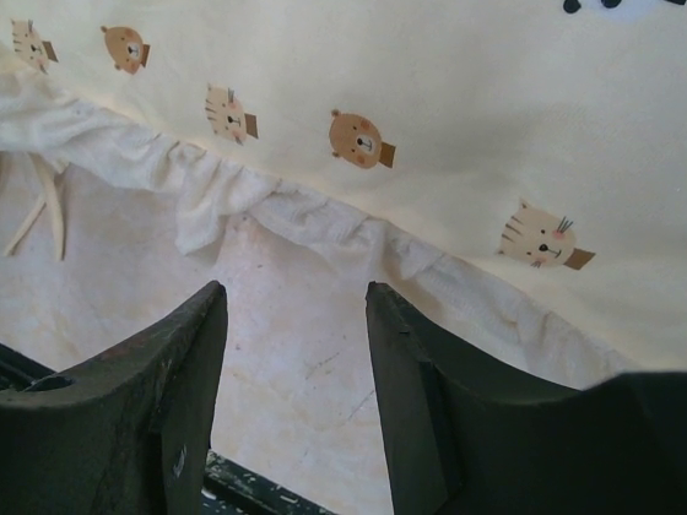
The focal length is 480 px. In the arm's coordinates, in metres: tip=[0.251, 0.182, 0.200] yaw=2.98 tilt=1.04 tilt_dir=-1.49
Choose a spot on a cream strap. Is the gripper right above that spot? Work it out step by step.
Cream strap: at (48, 199)
Spot straight below the gripper: (410, 284)
Gap right in the image ≈ -0.334 m
Gap up in the image ≈ 0.077 m
Image right, in the arm's axes = (cos(yaw), sin(yaw)) = (cos(2.98), sin(2.98)) = (-0.987, 0.161)
Image up, in the arm's axes = (-sin(yaw), cos(yaw)) = (-0.161, -0.987)
Move = gap right × image right + gap up × image up = -0.334 × (-0.987, 0.161) + 0.077 × (-0.161, -0.987) = (0.317, -0.130) m
Goal = tip + move = (0.251, 0.182) + (0.317, -0.130) = (0.568, 0.052) m
Distance to move = √(0.317² + (-0.130)²) = 0.343 m
Lined up (within 0.02 m)? 0.343 ≥ 0.02, so no
